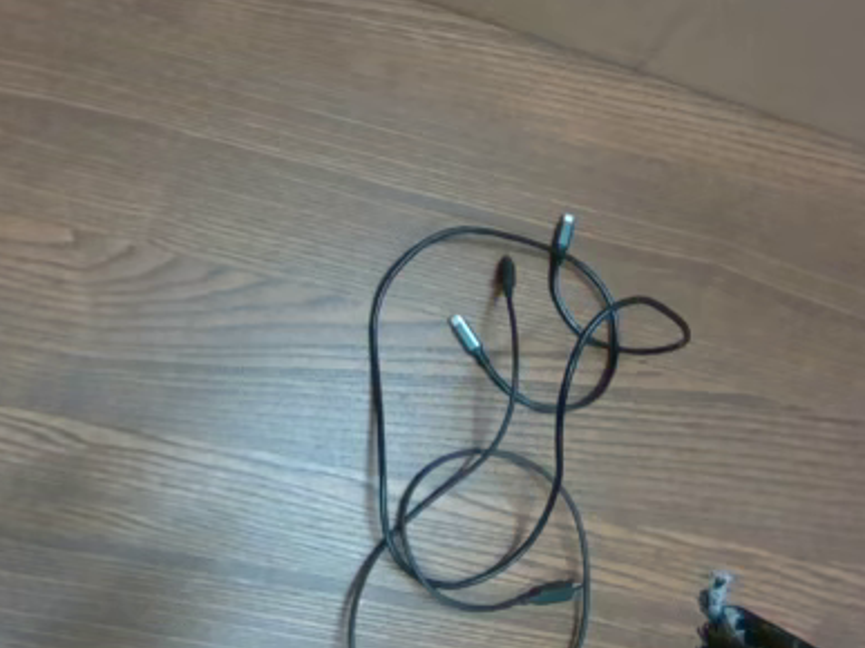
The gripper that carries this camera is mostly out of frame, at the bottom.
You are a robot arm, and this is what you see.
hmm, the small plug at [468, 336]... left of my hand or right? right
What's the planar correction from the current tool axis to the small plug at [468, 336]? right by 8 cm / down by 13 cm
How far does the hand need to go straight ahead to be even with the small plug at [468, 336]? 42 cm
